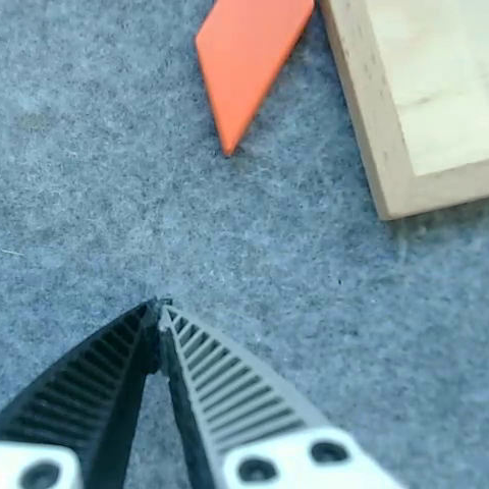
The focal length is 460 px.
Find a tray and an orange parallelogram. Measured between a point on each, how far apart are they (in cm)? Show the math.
Tray: pixel (375, 123), depth ≈ 12.3 cm
Orange parallelogram: pixel (249, 51), depth ≈ 12.6 cm
Difference in the image plane ≈ 3.9 cm
Depth difference = 12.6 - 12.3 = 0.3 cm
Total distance = √(difference in the image plane² + depth difference²) = √(3.9² + 0.3²) = 3.9 cm
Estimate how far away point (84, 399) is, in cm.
9.1
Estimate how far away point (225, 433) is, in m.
0.08
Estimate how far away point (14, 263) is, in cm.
14.0
